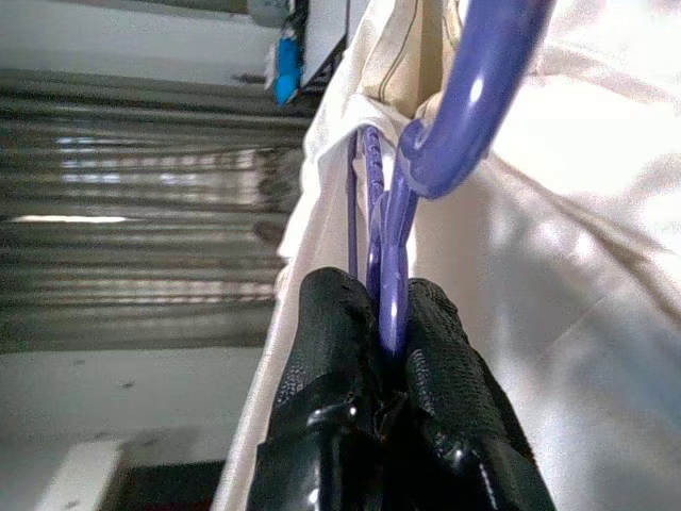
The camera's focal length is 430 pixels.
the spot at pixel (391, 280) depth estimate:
3 inches
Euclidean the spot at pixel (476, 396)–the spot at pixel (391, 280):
1 inch
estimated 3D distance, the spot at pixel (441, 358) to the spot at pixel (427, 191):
1 inch
